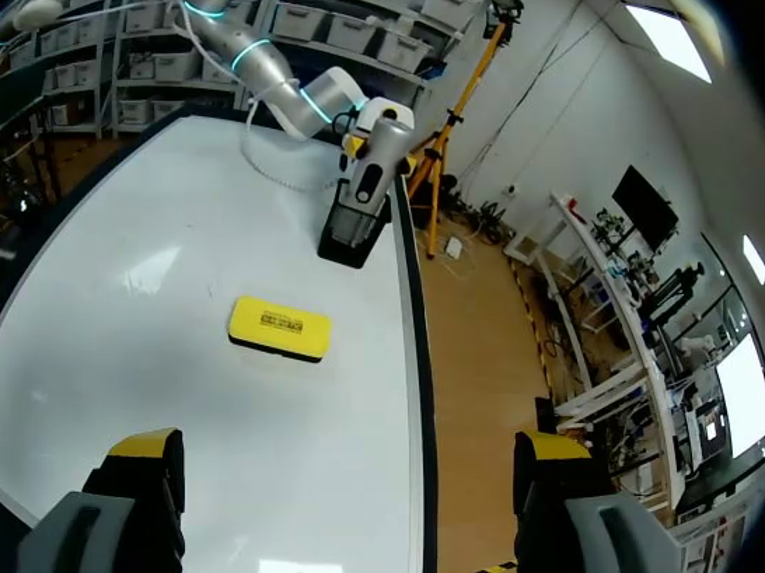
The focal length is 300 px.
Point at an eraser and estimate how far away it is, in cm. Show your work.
Pixel: (279, 327)
Edge pixels: (230, 316), (329, 342)
Size in the image = √((329 − 230)² + (342 − 316)²) = 102 px
Real size ≈ 11.1 cm
Distance from the camera = focal length × real size ÷ size in the image = 300 × 11.1 ÷ 102 = 32.6 cm
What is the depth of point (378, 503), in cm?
25.4
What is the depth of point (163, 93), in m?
1.49
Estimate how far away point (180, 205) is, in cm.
39.7
